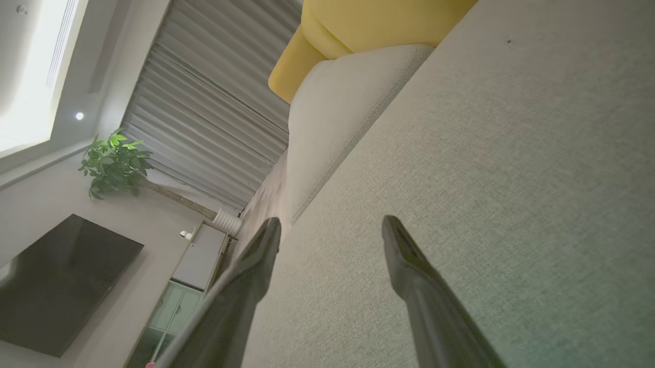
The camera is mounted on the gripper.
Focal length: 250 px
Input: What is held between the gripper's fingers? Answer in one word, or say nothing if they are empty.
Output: Nothing
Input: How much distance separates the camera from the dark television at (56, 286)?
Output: About 75.6 inches.
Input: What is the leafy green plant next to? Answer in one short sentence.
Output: The plant is next to the grey curtain.
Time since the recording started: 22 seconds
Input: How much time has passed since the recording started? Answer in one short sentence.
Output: 22 seconds have passed since the recording started.
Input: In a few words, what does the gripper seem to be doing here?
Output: Moving over a sofa, empty
